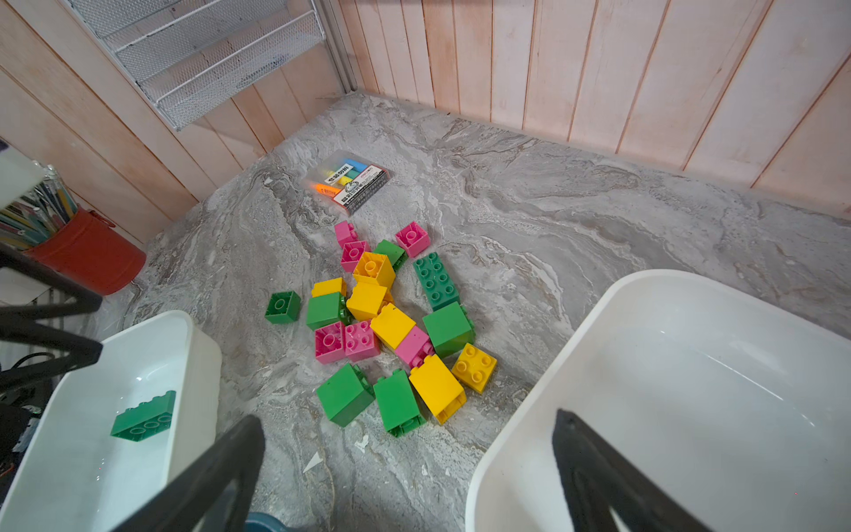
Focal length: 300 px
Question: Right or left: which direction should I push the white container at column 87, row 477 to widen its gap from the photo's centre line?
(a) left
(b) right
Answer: (a)

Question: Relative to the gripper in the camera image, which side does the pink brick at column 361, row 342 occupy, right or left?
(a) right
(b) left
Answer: (b)

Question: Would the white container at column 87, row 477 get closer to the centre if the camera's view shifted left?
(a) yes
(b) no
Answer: (a)

